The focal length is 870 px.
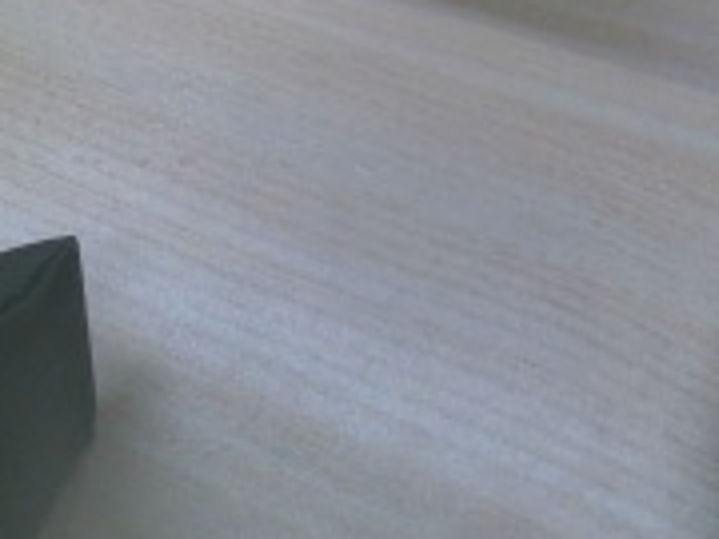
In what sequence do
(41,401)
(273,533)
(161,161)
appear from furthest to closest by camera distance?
(161,161) > (273,533) > (41,401)

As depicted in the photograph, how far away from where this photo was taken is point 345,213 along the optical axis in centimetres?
11.8

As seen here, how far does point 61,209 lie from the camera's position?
118mm

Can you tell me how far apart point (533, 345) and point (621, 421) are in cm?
1.4

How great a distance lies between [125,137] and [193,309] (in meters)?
0.029

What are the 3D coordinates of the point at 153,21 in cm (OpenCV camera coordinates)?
(-3.2, -3.8, 13.3)

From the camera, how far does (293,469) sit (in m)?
0.103

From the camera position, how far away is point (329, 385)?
0.108m

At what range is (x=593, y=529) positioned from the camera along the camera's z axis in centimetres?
10.0

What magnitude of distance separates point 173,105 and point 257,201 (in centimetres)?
2.1

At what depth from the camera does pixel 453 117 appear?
125 millimetres

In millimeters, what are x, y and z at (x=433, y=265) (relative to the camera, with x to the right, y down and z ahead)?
(10, -1, 115)

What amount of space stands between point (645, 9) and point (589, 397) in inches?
2.54

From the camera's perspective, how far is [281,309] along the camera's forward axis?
0.112 metres

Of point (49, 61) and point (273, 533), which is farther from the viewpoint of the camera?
point (49, 61)

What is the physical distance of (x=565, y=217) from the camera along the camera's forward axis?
0.118m

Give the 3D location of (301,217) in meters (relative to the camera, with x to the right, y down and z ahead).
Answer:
(-0.008, -0.007, 0.118)

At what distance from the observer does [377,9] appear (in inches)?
5.27

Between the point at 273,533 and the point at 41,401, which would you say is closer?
the point at 41,401

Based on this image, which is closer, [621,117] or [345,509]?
[345,509]

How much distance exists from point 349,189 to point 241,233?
0.052ft

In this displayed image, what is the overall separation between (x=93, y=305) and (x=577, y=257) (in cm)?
6.3

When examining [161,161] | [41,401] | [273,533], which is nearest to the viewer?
[41,401]
